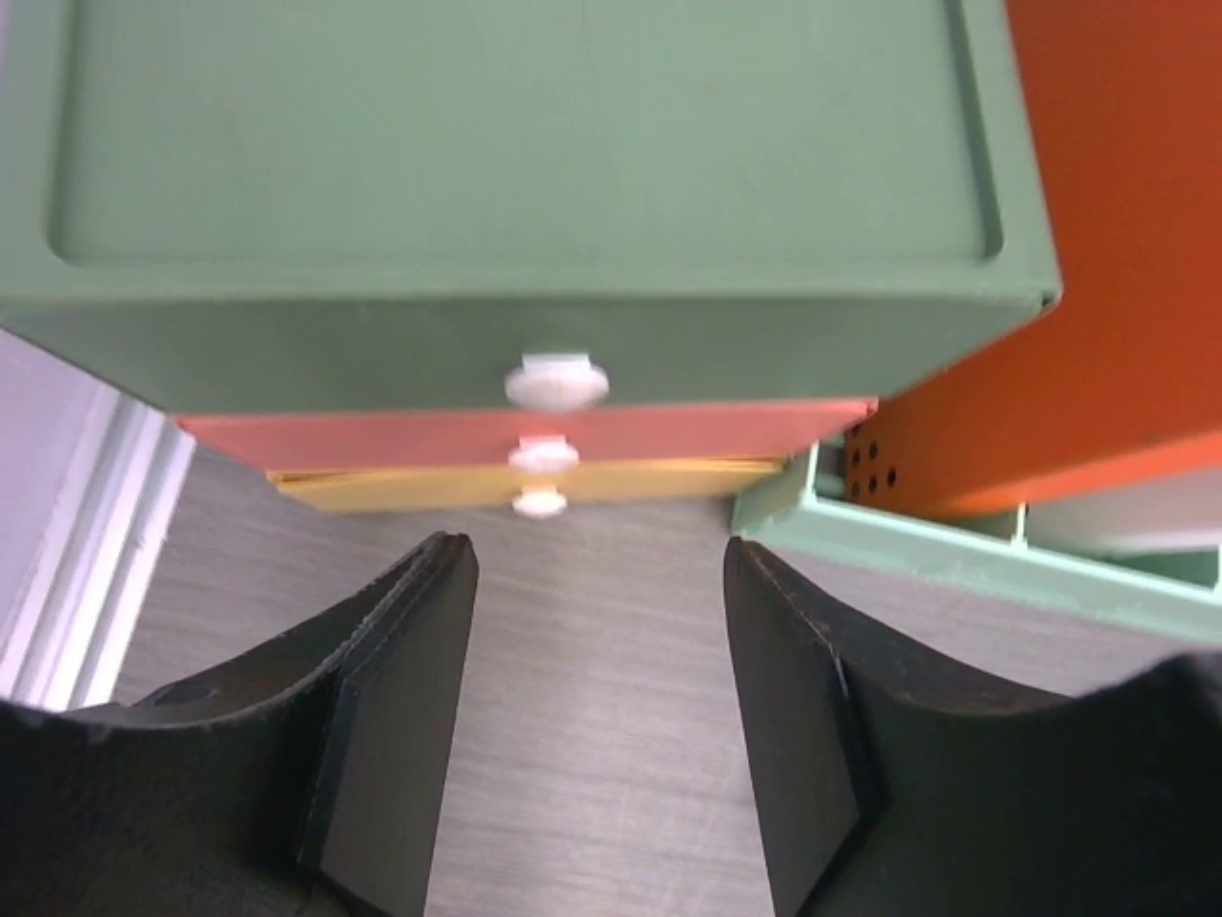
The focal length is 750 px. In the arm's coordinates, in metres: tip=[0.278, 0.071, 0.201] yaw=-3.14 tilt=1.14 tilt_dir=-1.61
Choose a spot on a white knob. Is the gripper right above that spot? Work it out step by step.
White knob: at (558, 383)
Going straight down, the gripper lands at: (554, 613)
Gap right in the image ~ -0.008 m
Gap up in the image ~ 0.035 m
Image right, in the arm's axes = (cos(yaw), sin(yaw)) = (cos(-3.14), sin(-3.14)) = (-1.000, -0.002)
Image up, in the arm's axes = (-sin(yaw), cos(yaw)) = (0.002, -1.000)
Move = gap right * image right + gap up * image up = -0.008 * (-1.000, -0.002) + 0.035 * (0.002, -1.000) = (0.008, -0.035) m
New position = tip + move = (0.278, 0.071) + (0.008, -0.035) = (0.286, 0.036) m
Distance to move = sqrt(0.008**2 + (-0.035)**2) = 0.036 m
Lined up (within 0.02 m)? 0.036 >= 0.02, so no
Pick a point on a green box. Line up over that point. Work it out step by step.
Green box: at (277, 205)
Going straight down, the gripper lands at: (554, 613)
Gap right in the image ~ -0.057 m
Gap up in the image ~ 0.053 m
Image right, in the arm's axes = (cos(yaw), sin(yaw)) = (cos(-3.14), sin(-3.14)) = (-1.000, -0.002)
Image up, in the arm's axes = (-sin(yaw), cos(yaw)) = (0.002, -1.000)
Move = gap right * image right + gap up * image up = -0.057 * (-1.000, -0.002) + 0.053 * (0.002, -1.000) = (0.057, -0.053) m
New position = tip + move = (0.278, 0.071) + (0.057, -0.053) = (0.335, 0.018) m
Distance to move = sqrt(0.057**2 + (-0.053)**2) = 0.078 m
Lined up before moving (within 0.02 m)? 0.078 >= 0.02, so no
